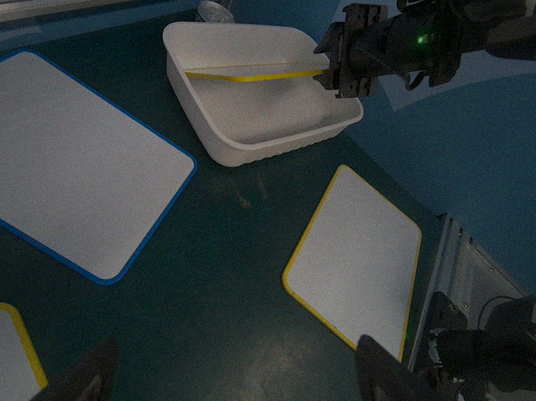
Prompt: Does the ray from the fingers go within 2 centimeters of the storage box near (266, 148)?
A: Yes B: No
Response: B

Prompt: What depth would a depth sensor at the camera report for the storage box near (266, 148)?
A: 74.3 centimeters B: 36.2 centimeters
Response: B

